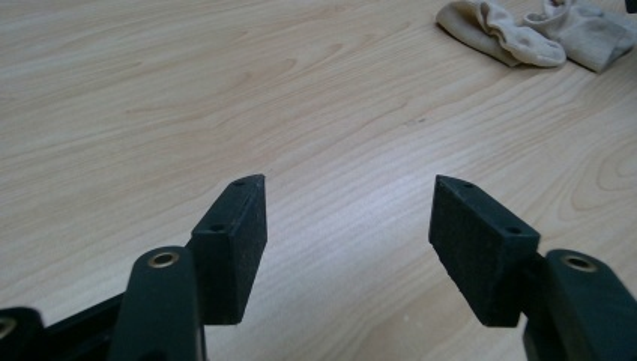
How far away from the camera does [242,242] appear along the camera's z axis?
79 mm

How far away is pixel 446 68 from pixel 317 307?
233 millimetres

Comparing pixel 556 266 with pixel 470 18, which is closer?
pixel 556 266

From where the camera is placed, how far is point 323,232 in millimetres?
188

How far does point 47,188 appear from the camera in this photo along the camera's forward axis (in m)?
0.198

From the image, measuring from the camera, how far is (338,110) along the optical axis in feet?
0.817

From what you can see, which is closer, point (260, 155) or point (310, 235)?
point (310, 235)

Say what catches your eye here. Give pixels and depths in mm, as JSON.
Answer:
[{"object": "sock", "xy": [517, 33], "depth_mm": 280}]

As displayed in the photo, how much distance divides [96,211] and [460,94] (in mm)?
273

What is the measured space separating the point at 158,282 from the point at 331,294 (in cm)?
11.9

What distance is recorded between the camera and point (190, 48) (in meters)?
0.290

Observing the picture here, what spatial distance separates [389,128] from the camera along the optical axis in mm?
239

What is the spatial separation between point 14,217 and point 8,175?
1.41 inches

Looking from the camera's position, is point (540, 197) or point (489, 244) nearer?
point (489, 244)

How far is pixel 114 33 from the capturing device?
0.979ft

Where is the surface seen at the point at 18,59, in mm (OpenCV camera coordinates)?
(-250, -101, 270)

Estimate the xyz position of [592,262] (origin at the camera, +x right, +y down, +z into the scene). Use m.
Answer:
(0.055, 0.016, 0.065)

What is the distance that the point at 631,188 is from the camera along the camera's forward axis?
214mm
